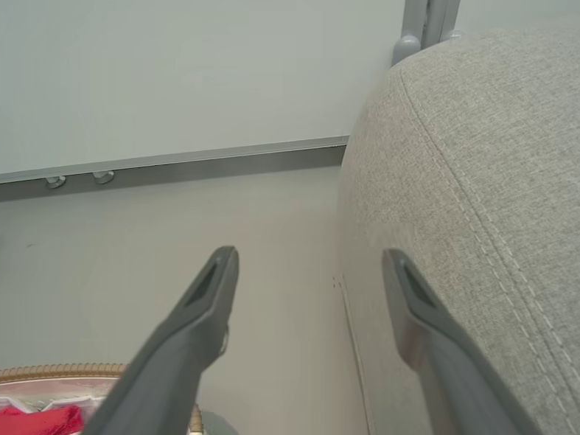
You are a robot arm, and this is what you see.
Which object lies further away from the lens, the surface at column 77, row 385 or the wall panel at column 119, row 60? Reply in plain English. The farther one is the wall panel at column 119, row 60.
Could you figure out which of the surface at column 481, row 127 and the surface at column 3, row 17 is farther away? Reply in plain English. The surface at column 3, row 17 is the more distant one.
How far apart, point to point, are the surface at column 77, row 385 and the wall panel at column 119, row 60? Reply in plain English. Around 42.8 centimeters.
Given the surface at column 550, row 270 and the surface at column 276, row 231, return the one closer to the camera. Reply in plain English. the surface at column 550, row 270
